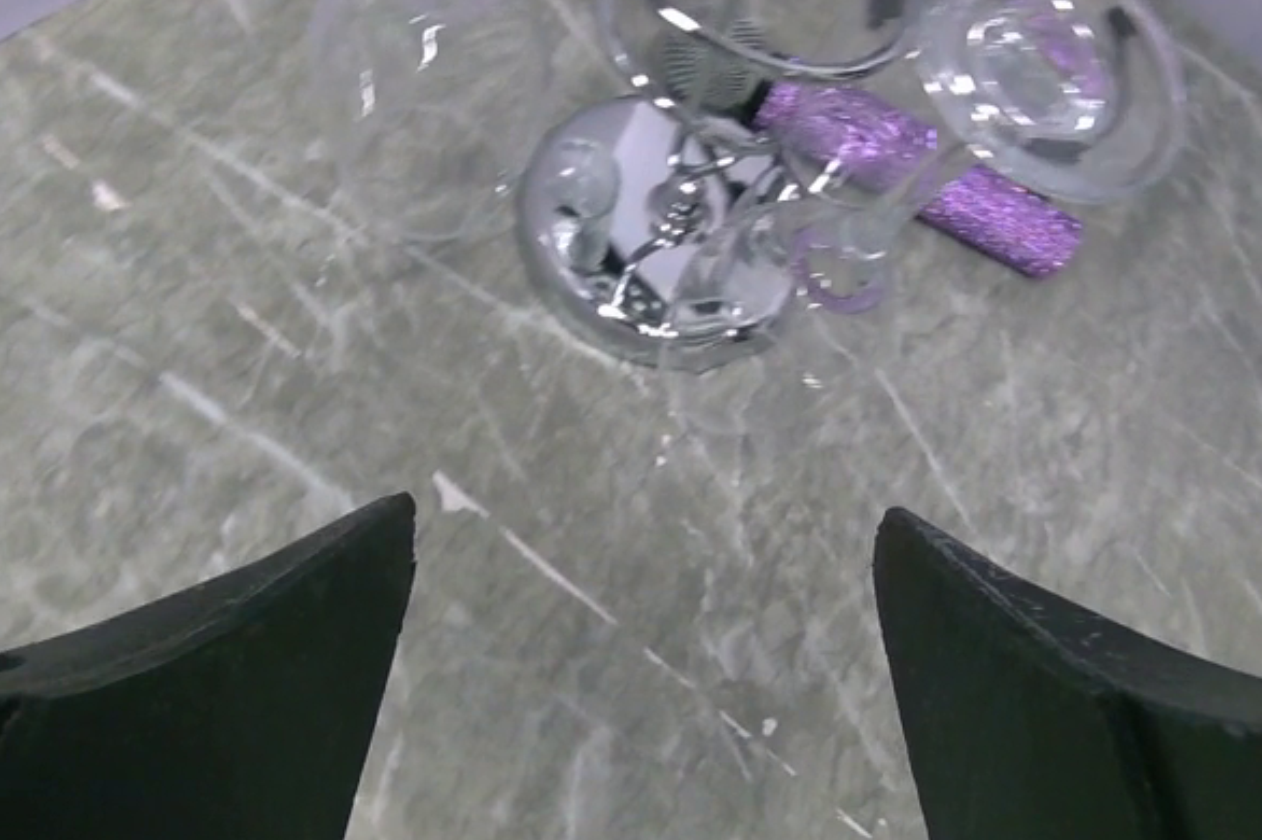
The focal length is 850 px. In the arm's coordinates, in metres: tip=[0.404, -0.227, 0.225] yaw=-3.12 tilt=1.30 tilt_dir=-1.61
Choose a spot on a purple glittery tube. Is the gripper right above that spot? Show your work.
Purple glittery tube: pixel (987, 212)
Where the gripper would land: (543, 670)
Error right in the image ≈ 0.211 m
Error up in the image ≈ 0.236 m
Image right, in the arm's axes = (cos(yaw), sin(yaw)) = (cos(-3.12), sin(-3.12)) = (-1.000, -0.022)
Image up, in the arm's axes = (-sin(yaw), cos(yaw)) = (0.022, -1.000)
Move = error right × image right + error up × image up = 0.211 × (-1.000, -0.022) + 0.236 × (0.022, -1.000) = (-0.206, -0.241) m
New position = tip + move = (0.404, -0.227) + (-0.206, -0.241) = (0.198, -0.468) m
Length of the move = √((-0.206)² + (-0.241)²) = 0.317 m
Lined up (within 0.02 m)? 0.317 ≥ 0.02, so no
